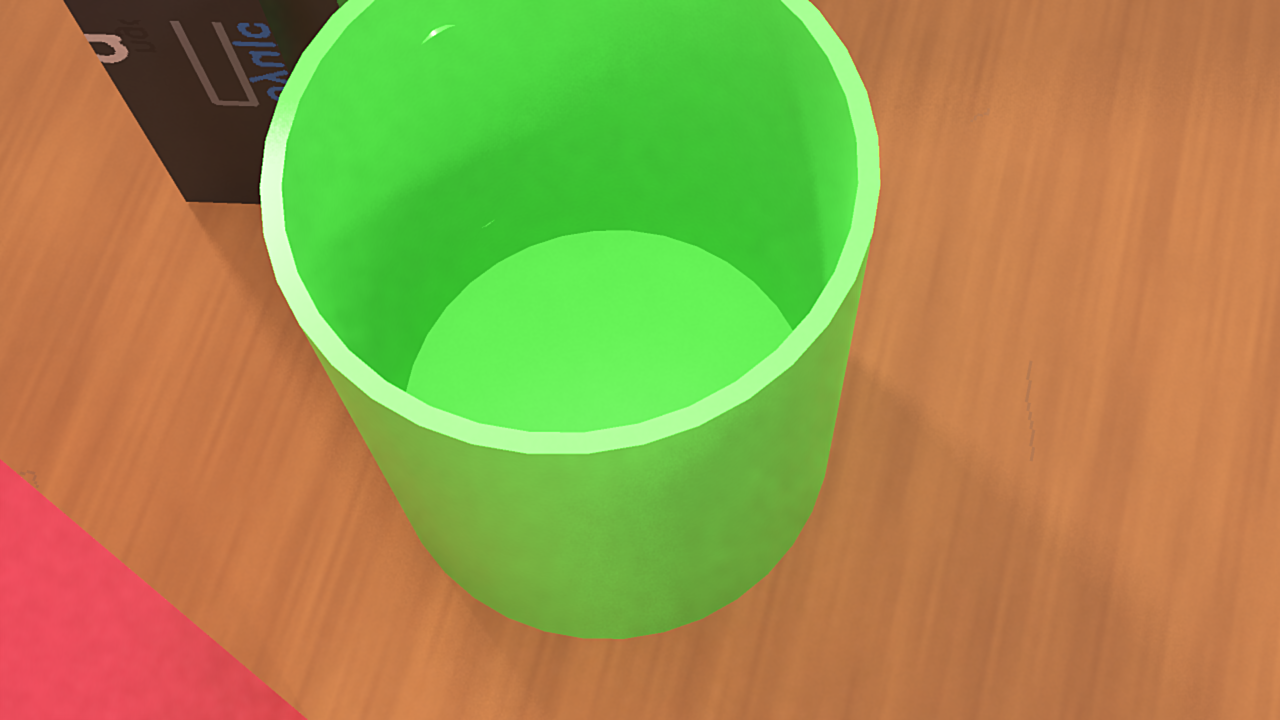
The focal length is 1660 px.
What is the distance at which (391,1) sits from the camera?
0.818 ft

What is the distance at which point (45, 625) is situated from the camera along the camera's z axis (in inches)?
7.44

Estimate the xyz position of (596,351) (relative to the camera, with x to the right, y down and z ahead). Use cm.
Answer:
(-0.9, -0.2, 33.1)

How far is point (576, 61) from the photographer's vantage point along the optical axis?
0.284 metres

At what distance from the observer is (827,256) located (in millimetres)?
279

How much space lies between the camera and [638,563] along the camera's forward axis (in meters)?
0.267

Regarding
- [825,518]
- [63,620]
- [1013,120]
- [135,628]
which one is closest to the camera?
[63,620]

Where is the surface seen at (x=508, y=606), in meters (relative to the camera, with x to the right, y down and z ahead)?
(-0.024, 0.045, 0.305)

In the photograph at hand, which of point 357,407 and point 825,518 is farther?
point 825,518

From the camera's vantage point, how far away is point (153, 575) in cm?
32.1

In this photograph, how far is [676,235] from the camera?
33.8cm

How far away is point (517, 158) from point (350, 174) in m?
0.048

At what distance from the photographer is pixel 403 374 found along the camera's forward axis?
0.325 metres

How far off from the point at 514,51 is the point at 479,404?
0.260 feet

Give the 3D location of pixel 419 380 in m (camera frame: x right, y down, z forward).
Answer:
(-0.044, 0.004, 0.330)

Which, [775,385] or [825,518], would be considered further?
[825,518]

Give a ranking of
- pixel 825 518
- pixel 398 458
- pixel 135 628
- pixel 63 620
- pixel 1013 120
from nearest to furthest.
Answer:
1. pixel 63 620
2. pixel 135 628
3. pixel 398 458
4. pixel 825 518
5. pixel 1013 120

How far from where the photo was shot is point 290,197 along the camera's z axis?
0.239 m

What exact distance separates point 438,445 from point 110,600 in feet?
0.152

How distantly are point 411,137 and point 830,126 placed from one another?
74 millimetres

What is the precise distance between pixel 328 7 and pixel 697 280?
91mm

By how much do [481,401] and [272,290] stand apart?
53 millimetres

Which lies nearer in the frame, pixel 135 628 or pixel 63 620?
pixel 63 620
